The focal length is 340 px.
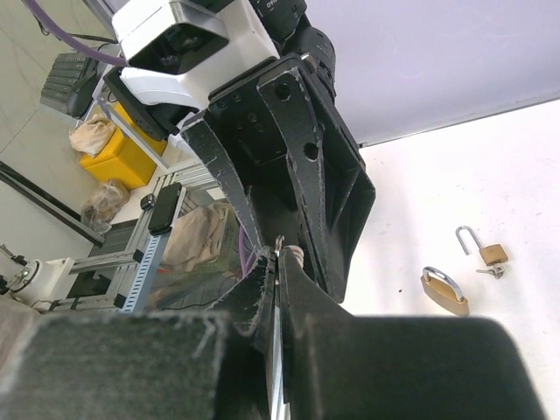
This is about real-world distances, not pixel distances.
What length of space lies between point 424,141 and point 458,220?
8.31 inches

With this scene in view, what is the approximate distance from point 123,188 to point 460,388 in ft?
9.63

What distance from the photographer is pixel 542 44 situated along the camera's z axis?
2.057 ft

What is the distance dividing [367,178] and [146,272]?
0.76m

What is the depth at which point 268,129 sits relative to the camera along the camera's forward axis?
19.6 centimetres

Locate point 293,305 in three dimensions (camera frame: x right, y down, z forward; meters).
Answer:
(0.003, 0.023, 0.082)

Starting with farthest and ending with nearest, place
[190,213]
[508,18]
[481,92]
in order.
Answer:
1. [190,213]
2. [481,92]
3. [508,18]

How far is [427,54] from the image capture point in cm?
66.8

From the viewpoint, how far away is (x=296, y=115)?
172 millimetres

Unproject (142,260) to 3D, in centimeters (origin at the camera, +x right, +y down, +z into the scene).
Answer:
(-36.1, 12.5, 88.1)

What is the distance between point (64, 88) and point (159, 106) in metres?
0.43

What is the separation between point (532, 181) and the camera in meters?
0.55

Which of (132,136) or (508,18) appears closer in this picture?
(508,18)

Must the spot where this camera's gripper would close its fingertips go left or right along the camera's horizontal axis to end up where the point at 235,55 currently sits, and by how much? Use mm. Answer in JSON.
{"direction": "left", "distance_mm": 23}

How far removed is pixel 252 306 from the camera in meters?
0.08

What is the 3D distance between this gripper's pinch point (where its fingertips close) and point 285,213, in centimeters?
6.4

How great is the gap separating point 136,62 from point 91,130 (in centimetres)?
274.8

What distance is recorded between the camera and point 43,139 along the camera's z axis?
93.99 inches

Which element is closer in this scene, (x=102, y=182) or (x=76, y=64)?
(x=76, y=64)

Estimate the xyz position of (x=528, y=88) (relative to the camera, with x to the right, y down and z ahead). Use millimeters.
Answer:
(512, -256, 699)

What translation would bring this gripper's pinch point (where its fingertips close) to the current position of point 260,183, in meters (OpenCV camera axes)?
(-0.011, -0.035, 0.060)

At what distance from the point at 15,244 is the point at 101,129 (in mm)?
963

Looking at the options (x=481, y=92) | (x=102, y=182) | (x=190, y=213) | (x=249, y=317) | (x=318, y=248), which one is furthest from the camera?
(x=102, y=182)

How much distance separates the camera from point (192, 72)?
192mm

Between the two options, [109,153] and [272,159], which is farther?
[109,153]

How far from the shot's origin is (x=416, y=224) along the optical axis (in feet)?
1.96

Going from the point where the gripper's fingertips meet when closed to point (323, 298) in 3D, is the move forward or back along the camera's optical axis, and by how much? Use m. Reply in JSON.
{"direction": "back", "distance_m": 0.061}
